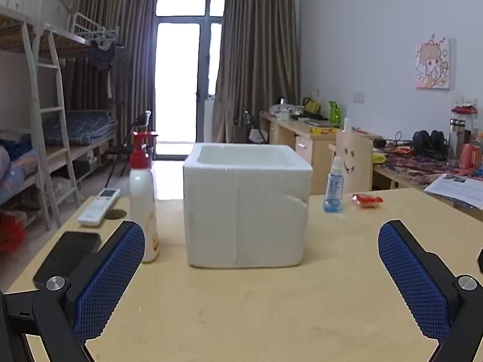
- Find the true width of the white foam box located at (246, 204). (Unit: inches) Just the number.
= 6.9
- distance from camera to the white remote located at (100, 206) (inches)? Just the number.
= 20.8
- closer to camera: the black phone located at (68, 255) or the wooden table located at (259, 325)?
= wooden table
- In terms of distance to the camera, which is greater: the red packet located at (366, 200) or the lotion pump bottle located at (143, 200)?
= red packet
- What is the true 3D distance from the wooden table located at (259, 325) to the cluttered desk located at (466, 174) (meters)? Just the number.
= 1.073
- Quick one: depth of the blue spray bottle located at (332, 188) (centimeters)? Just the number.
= 62.4
